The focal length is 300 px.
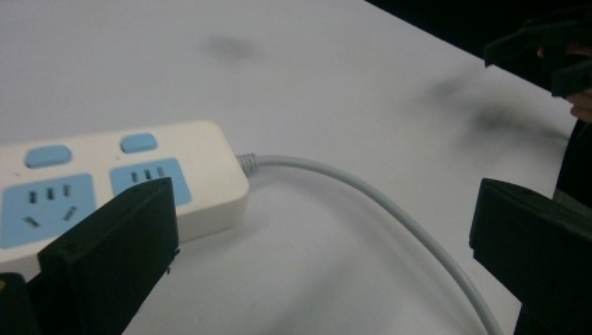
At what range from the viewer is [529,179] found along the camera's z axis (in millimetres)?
298

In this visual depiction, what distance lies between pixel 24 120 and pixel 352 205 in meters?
0.235

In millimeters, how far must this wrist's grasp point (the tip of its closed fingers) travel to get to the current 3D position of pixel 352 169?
140

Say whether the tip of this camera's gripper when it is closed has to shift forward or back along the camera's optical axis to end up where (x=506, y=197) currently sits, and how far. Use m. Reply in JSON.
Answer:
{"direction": "back", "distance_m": 0.040}

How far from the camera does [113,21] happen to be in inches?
12.57

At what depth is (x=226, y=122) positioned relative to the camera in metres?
0.253

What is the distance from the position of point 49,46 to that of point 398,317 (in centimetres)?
34.9

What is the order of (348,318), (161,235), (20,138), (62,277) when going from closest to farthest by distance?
1. (62,277)
2. (161,235)
3. (348,318)
4. (20,138)

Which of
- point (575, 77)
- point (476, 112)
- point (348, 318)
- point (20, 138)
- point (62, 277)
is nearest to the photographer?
point (62, 277)

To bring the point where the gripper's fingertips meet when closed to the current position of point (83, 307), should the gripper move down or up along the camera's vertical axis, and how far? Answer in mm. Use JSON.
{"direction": "down", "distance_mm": 18}

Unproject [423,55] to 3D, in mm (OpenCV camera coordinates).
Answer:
(194, -172, 460)

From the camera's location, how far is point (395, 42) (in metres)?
0.470

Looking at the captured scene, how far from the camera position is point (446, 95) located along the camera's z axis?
383mm

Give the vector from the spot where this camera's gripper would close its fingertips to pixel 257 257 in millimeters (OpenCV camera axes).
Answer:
(-32, 45, 65)

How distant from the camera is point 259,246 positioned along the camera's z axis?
183 millimetres

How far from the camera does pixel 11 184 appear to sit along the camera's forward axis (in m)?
0.139

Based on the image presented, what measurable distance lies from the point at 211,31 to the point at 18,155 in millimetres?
260

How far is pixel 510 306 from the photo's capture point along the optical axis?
0.191m

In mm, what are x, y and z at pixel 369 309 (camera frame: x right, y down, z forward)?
(41, 80, 171)

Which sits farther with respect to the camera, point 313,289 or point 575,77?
point 575,77

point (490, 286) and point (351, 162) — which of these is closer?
point (490, 286)

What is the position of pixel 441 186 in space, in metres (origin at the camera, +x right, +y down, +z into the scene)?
(0.125, 0.016, 0.260)

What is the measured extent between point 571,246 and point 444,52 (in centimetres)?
51.2

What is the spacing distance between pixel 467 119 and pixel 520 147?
63 mm

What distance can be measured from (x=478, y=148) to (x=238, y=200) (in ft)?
0.885

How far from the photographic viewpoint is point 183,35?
0.334 m

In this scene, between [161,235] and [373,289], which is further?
[373,289]
